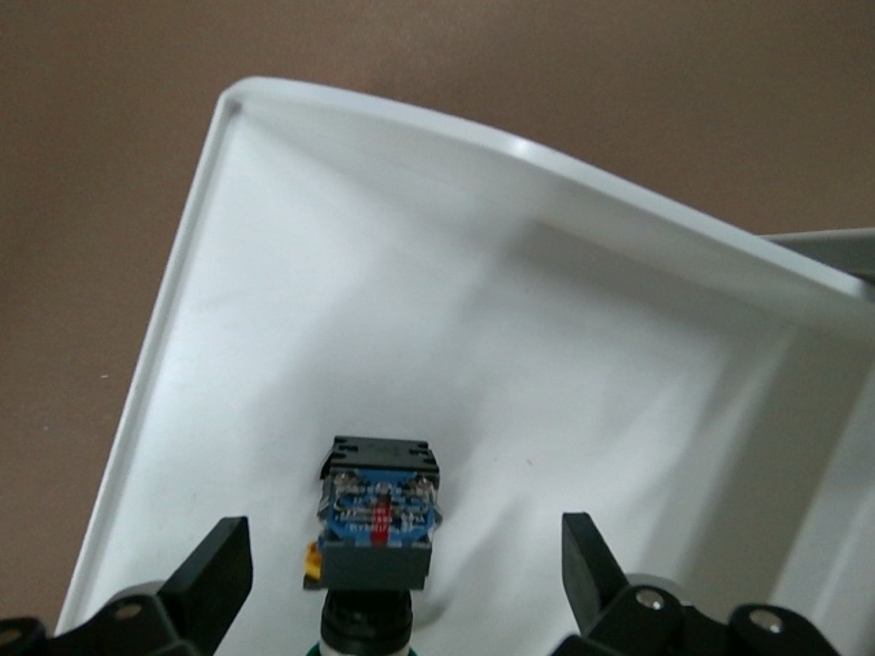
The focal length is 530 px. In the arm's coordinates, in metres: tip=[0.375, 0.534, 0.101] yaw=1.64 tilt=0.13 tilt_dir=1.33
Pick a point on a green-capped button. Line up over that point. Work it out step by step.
Green-capped button: pixel (379, 513)
Spot straight below the gripper: (406, 522)
Offset right in the picture: about -0.008 m
Offset up in the picture: about 0.005 m
Picture right, in the arm's axes = (cos(yaw), sin(yaw)) = (cos(1.64), sin(1.64)) = (-0.069, 0.998)
Picture up, in the arm's axes = (-sin(yaw), cos(yaw)) = (-0.998, -0.069)
Move = offset right * picture right + offset up * picture up = -0.008 * (-0.069, 0.998) + 0.005 * (-0.998, -0.069) = (-0.004, -0.008) m
New position = tip + move = (0.375, 0.534) + (-0.004, -0.008) = (0.371, 0.526) m
Length of the move = sqrt((-0.004)^2 + (-0.008)^2) = 0.009 m
Lined up already (within 0.02 m)? 0.009 < 0.02, so yes
